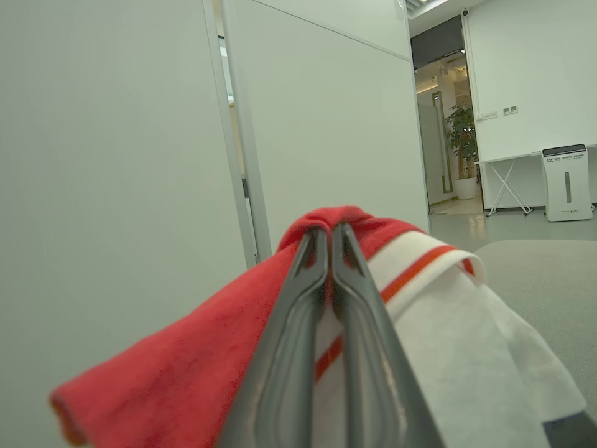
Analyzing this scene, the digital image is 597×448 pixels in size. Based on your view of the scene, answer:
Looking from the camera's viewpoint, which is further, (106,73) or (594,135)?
(594,135)

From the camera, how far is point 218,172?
29.21 inches

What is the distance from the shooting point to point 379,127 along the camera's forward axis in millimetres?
1147

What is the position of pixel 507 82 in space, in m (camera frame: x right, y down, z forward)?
(2.192, -1.486, 2.961)

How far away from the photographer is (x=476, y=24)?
3.06m

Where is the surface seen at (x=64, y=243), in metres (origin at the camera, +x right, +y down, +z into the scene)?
(-0.409, 0.034, 0.550)

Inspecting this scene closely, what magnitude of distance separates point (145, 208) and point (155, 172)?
0.257ft

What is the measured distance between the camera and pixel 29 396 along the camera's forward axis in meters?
0.51

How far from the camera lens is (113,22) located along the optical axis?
58.9 cm

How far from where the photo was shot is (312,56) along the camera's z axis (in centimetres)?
92.3

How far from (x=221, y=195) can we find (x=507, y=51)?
3610 mm

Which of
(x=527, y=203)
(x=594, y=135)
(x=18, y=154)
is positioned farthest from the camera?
(x=527, y=203)

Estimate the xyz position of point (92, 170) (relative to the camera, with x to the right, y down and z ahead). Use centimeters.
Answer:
(-38.0, -9.9, 57.7)

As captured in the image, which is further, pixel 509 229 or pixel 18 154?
pixel 509 229

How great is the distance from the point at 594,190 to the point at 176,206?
369.1cm

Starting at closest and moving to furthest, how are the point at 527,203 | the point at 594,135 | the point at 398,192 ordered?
the point at 398,192
the point at 594,135
the point at 527,203

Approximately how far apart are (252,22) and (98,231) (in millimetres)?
633

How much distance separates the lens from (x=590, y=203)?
98.00 inches

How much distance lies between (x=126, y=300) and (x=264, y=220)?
35.6 centimetres

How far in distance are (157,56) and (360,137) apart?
67.3cm

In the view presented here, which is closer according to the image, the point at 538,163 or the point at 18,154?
the point at 18,154

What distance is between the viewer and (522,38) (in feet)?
9.05

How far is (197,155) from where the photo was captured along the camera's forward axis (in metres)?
0.71
